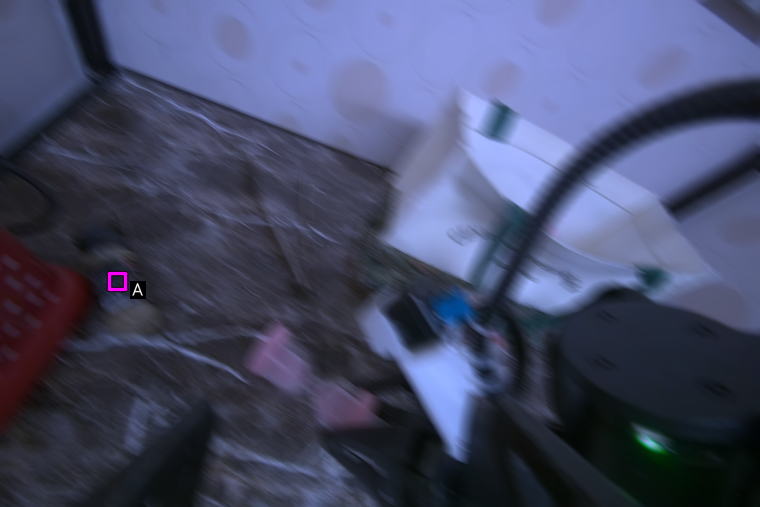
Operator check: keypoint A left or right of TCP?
Looks like left.

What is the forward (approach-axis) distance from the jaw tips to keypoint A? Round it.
It's 17cm.

